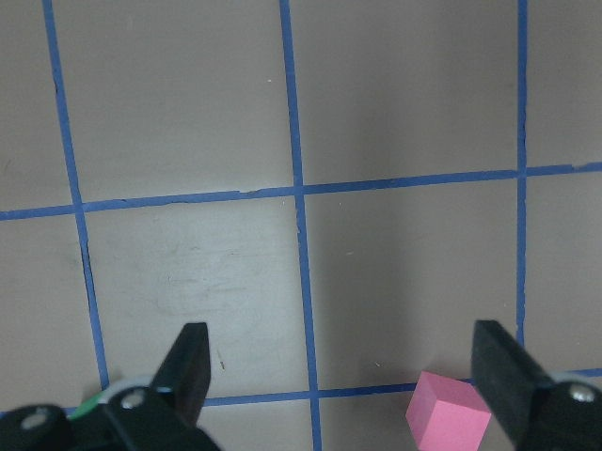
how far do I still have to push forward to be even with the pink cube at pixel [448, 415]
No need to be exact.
253 millimetres.
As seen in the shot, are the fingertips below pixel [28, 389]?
No.
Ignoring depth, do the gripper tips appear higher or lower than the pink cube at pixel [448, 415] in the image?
Higher.
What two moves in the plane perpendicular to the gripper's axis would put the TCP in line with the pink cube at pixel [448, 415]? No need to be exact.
Right by 125 millimetres, then down by 213 millimetres.
